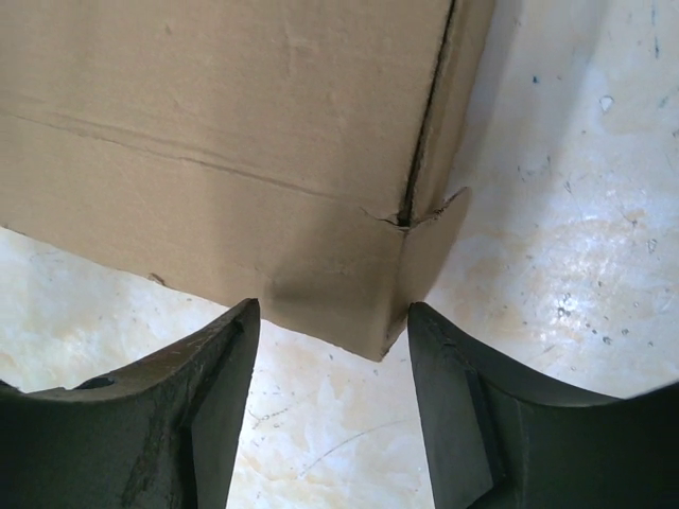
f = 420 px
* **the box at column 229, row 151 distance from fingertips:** 6.6cm
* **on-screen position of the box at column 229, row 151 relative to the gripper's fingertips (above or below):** above
